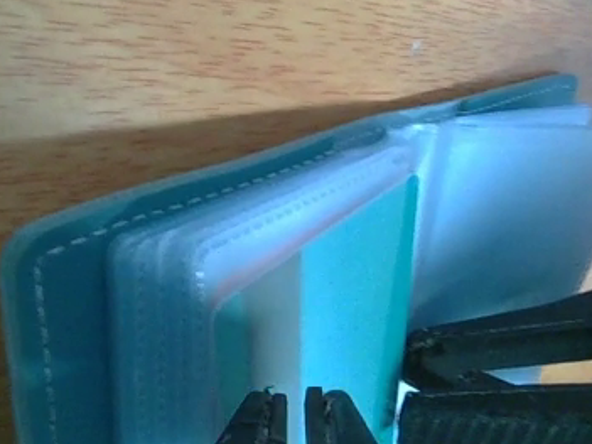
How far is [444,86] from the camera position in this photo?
5.50 inches

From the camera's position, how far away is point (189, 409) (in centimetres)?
9.2

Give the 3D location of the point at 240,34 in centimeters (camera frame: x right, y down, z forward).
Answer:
(-0.8, -2.8, 9.7)

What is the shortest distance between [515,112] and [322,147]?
63 mm

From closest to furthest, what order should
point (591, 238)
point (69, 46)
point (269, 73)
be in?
point (69, 46) < point (269, 73) < point (591, 238)

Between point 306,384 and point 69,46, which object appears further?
point 306,384

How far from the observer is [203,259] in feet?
0.285

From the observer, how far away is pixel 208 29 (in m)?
0.092

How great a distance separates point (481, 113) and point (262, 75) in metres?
0.066

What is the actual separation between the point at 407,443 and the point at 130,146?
9.1 centimetres

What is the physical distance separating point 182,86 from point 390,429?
0.306 ft

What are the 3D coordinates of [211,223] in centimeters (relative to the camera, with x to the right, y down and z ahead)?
(-1.2, 0.0, 9.2)

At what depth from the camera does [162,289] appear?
0.284 ft

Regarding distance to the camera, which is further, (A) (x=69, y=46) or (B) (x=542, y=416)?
(B) (x=542, y=416)

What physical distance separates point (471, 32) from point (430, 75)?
0.048ft

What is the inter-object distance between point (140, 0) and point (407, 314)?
0.312ft

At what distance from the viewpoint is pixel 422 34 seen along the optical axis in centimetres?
12.7

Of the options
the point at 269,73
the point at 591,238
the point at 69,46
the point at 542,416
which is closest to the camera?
the point at 69,46

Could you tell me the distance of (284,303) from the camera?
0.347 ft

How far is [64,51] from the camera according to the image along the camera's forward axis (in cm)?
7.9

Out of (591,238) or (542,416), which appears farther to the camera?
(591,238)

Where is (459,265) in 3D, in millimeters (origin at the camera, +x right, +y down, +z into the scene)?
(39, 10, 156)

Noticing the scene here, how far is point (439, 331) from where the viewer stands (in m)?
0.151
